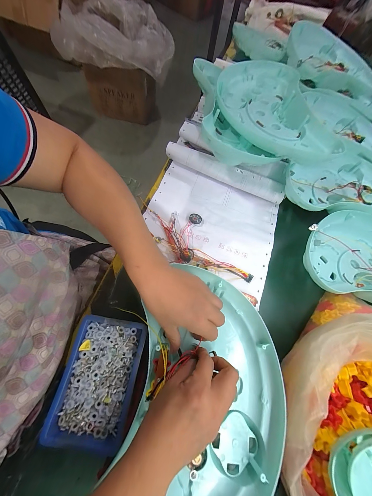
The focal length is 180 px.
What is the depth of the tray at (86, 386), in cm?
25.4
